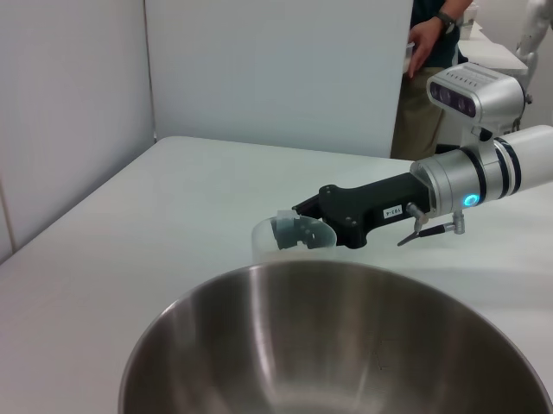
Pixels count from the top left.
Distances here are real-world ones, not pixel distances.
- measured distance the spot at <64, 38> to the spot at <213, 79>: 260 millimeters.
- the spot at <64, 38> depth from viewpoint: 598 millimeters.
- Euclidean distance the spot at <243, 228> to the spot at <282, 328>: 238 millimeters.
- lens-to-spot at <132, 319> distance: 453 millimeters.
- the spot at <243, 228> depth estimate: 593 millimeters.
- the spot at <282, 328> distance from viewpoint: 367 millimeters.
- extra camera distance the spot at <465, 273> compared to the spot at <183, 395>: 202 millimeters.
